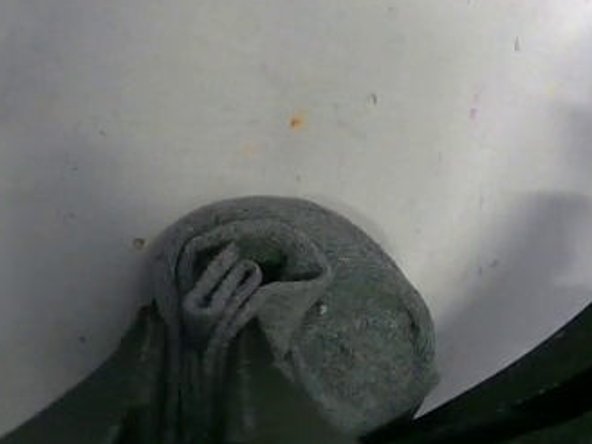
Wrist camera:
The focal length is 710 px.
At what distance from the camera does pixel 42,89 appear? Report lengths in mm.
about 119 millimeters

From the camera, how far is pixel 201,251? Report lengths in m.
about 0.145 meters

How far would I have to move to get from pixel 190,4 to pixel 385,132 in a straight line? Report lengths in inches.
about 2.4 inches

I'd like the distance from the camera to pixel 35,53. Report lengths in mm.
about 116 millimeters

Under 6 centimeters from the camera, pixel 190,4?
no

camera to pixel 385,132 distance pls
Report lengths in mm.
about 173 millimeters

